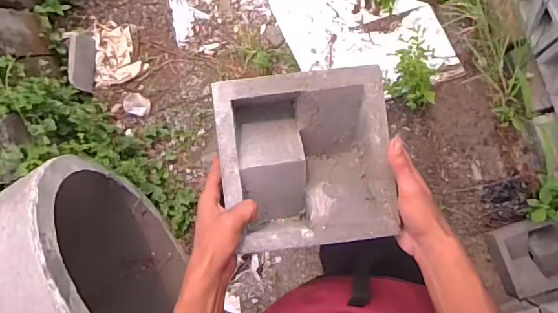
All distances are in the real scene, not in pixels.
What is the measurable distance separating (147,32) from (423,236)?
4.664 ft

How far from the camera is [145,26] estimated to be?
1.652m

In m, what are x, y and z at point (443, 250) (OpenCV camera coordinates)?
(0.180, 0.103, 0.498)

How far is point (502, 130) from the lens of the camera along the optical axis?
145.3cm

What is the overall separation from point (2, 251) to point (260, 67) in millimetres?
974

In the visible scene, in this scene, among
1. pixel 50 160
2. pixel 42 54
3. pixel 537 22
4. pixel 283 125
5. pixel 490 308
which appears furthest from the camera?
pixel 42 54

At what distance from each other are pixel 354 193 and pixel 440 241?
111mm

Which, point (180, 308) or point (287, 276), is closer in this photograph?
point (180, 308)

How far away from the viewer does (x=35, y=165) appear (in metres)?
1.114

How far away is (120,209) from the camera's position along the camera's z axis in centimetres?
142.6

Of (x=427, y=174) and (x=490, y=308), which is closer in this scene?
(x=490, y=308)

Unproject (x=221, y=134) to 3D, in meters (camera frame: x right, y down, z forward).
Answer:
(-0.066, -0.025, 0.523)

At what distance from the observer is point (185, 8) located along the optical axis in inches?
64.61

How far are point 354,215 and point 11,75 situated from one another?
1.138 metres

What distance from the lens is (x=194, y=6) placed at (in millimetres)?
1636

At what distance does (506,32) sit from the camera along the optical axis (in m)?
1.403

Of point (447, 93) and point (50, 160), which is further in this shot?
point (447, 93)

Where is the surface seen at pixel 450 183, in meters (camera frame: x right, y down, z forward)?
(0.560, 0.090, 1.479)

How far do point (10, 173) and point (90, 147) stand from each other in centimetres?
24.1

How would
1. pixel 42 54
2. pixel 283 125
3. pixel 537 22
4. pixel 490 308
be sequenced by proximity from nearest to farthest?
pixel 490 308 < pixel 283 125 < pixel 537 22 < pixel 42 54

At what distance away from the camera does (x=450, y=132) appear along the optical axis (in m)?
1.486

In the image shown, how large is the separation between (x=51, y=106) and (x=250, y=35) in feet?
2.288

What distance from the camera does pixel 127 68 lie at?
1.640 meters
